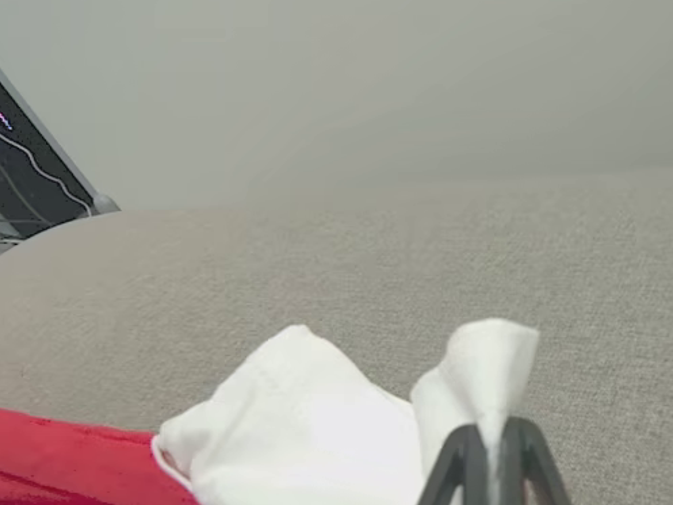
camera to pixel x=233, y=0 distance pls
A rough figure will do.
It's about 78 centimeters away.
how far pixel x=378, y=150 from pixel x=29, y=421
A rough figure will do.
57 centimeters or so.
ok so pixel x=29, y=421 and pixel x=362, y=443, which one is further away from the camera in this shot
pixel x=29, y=421
Which object, pixel x=378, y=150 or pixel x=520, y=129, has more distance to the camera?
Pixel x=378, y=150 sits farther back.
Estimate depth: pixel x=351, y=341. A rough figure will do.
28 centimeters, roughly.
